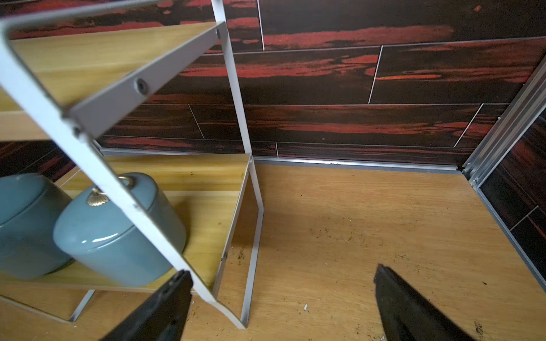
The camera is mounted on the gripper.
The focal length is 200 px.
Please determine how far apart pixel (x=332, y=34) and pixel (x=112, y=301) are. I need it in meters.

Estimated: 0.593 metres.

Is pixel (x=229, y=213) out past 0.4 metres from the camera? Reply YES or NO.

NO

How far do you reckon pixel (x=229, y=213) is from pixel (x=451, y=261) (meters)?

My estimate is 0.384 metres.

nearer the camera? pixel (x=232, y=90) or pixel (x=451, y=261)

I'd say pixel (x=232, y=90).

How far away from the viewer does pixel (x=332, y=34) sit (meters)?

The depth is 0.356 metres.

